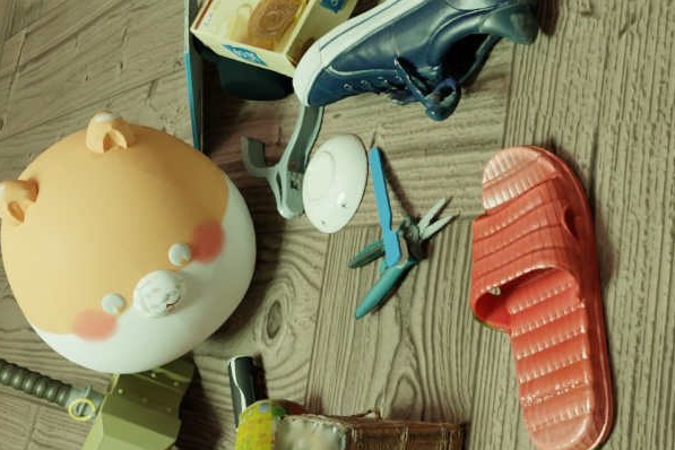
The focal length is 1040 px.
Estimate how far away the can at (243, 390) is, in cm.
108.9
